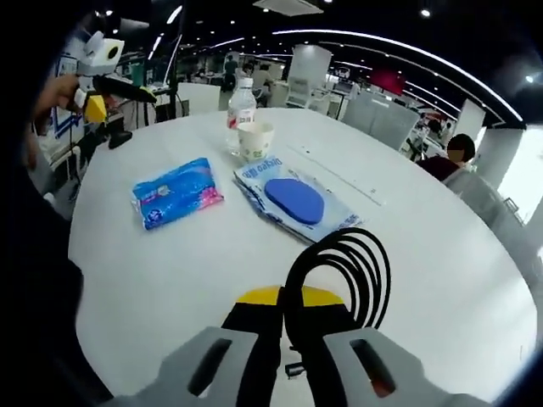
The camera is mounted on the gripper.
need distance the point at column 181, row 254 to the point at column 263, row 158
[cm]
23.6 cm
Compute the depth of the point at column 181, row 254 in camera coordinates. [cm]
19.5 cm
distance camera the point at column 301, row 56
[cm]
346.9 cm
